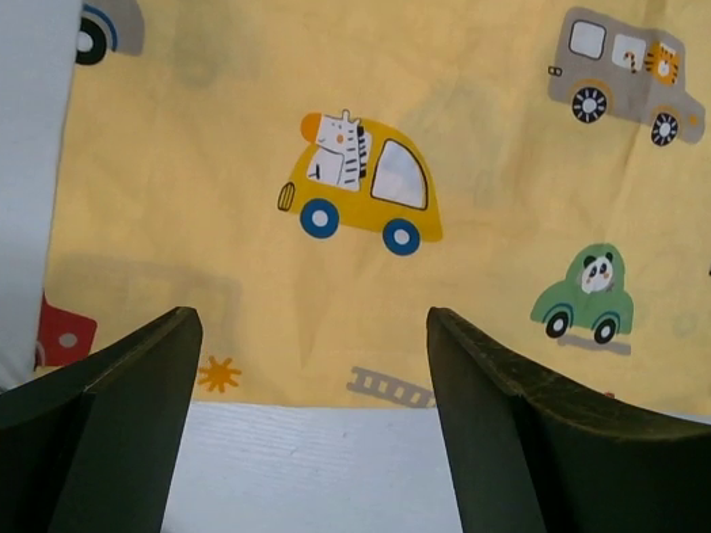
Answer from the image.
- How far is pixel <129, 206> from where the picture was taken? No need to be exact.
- 21 cm
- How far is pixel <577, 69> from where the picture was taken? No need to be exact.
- 29 cm
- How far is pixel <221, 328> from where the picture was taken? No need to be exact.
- 24 cm
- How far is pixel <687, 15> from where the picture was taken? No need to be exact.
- 31 cm
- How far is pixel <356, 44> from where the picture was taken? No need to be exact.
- 24 cm
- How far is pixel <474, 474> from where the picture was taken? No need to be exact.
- 11 cm
